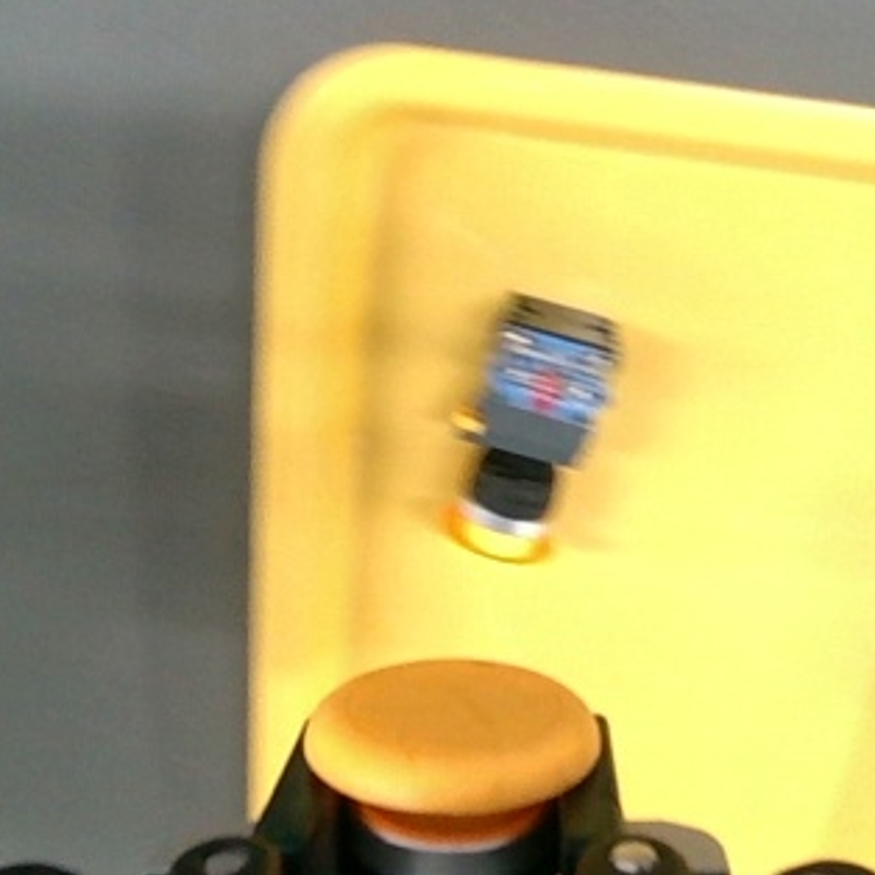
### camera to the yellow-capped button distance pls
[A] 47 mm
[B] 125 mm
[C] 76 mm
[D] 29 mm
B

### Roughly how long would you say the yellow-capped button is?
[A] 21 mm
[B] 38 mm
B

